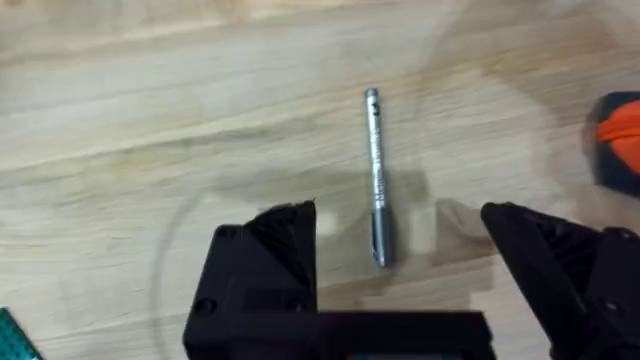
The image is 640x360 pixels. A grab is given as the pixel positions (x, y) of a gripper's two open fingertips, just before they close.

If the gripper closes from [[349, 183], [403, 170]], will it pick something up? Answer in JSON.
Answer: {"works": true}

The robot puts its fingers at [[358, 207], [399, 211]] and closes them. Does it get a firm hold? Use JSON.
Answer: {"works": true}

